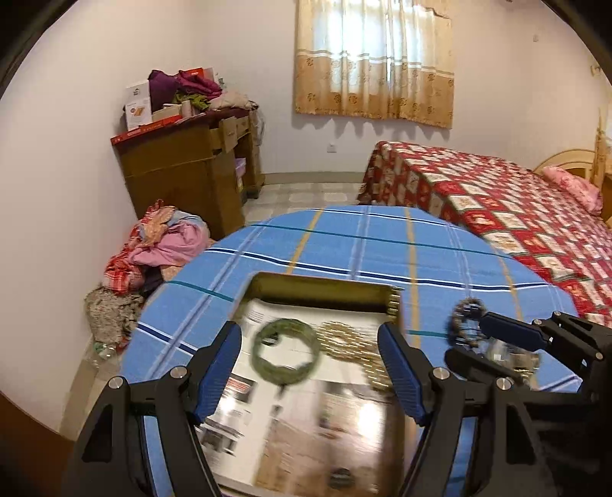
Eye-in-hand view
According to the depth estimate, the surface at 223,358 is 9 cm from the camera.
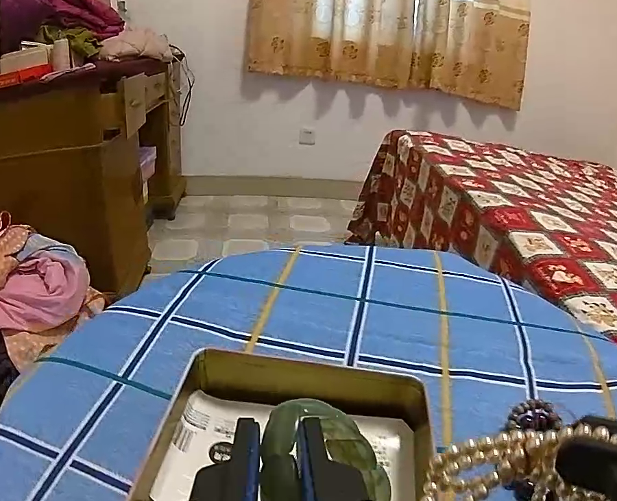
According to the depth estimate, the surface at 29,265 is 97 cm from the camera.
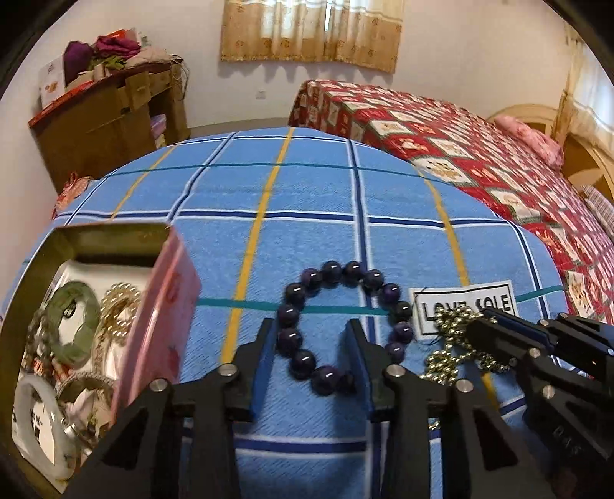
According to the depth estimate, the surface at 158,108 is 114 cm from the camera.
